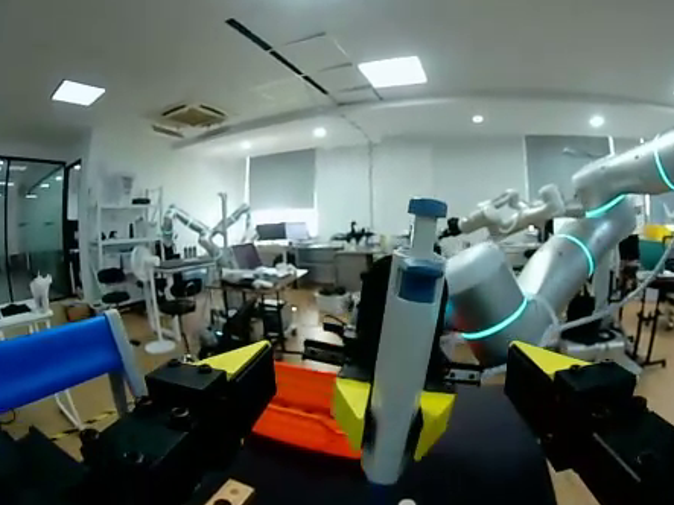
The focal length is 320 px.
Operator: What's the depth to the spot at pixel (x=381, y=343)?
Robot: 0.14 meters
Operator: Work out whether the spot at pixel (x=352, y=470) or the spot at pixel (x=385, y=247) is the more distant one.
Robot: the spot at pixel (x=385, y=247)
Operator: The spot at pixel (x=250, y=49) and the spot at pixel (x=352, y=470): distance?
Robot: 2.91 meters
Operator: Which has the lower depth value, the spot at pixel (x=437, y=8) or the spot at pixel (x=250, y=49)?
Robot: the spot at pixel (x=437, y=8)
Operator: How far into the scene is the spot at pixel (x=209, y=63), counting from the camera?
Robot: 2.45 meters
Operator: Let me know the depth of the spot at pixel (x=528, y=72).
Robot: 2.49 meters
